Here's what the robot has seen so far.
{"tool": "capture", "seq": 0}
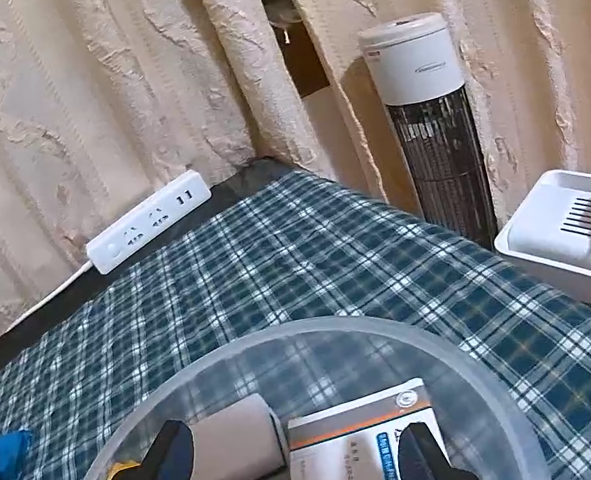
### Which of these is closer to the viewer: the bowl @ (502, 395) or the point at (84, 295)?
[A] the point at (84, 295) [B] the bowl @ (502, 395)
B

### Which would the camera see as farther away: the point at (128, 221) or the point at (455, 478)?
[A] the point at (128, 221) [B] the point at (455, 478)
A

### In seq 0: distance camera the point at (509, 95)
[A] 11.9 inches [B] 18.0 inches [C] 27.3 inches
C

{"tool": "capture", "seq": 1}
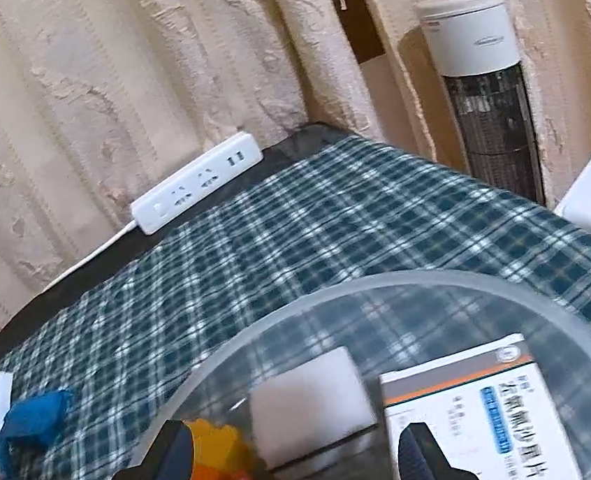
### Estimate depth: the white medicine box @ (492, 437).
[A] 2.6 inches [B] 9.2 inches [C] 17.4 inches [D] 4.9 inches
D

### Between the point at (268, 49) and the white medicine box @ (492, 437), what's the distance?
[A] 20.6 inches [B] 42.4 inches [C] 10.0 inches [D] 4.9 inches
A

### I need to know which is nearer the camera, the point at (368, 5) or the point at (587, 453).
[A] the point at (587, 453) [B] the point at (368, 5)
A

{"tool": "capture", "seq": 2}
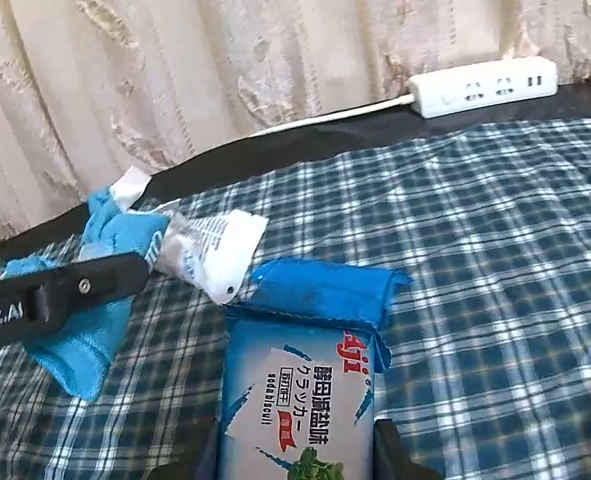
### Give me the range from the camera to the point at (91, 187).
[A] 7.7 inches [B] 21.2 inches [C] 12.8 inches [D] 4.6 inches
B

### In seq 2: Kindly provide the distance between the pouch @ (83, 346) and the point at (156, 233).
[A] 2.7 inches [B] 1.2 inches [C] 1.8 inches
A

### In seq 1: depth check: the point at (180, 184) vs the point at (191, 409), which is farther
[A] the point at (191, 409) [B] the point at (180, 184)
B

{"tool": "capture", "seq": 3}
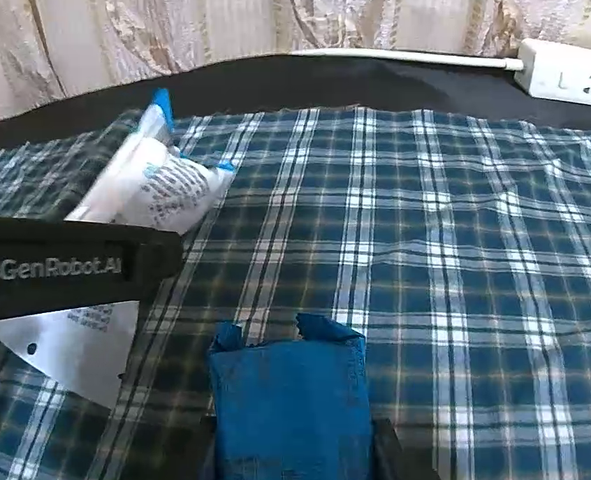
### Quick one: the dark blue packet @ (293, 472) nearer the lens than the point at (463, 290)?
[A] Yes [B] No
A

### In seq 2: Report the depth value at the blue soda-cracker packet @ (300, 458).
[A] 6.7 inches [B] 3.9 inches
B

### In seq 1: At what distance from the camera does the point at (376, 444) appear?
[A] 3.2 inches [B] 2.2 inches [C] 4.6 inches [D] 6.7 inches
D

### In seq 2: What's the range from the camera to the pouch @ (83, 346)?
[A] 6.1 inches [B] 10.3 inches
A

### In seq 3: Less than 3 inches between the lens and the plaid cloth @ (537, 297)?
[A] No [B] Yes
A

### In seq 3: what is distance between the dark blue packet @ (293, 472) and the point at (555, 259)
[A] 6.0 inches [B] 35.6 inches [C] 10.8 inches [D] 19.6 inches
A

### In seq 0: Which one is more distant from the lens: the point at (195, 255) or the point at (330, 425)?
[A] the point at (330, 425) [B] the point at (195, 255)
B

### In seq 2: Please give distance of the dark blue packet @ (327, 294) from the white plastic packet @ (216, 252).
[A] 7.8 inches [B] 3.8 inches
B

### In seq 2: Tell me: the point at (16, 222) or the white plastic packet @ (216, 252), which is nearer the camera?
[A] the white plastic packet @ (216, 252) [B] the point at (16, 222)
A

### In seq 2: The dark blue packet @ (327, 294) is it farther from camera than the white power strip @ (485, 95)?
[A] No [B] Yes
A

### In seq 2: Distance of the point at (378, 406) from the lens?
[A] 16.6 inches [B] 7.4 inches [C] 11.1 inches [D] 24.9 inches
B

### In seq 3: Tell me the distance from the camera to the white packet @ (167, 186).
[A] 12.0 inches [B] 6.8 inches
B

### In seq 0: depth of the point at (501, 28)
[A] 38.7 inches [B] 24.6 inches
B

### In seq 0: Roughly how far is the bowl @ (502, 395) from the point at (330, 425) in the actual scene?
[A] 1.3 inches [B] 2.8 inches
B

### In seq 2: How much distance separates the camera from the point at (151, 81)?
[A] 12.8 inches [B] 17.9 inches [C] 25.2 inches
B

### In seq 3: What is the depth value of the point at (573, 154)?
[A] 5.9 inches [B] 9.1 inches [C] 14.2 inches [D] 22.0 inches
B

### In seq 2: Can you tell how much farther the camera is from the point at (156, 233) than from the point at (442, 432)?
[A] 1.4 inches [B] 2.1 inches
A

